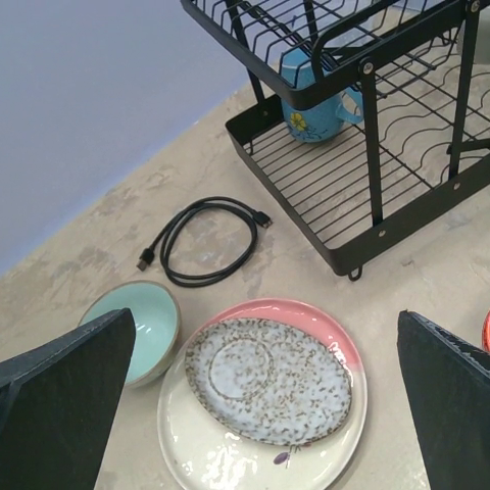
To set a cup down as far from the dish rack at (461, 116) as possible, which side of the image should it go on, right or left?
left

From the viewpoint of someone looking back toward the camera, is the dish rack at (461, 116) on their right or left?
left

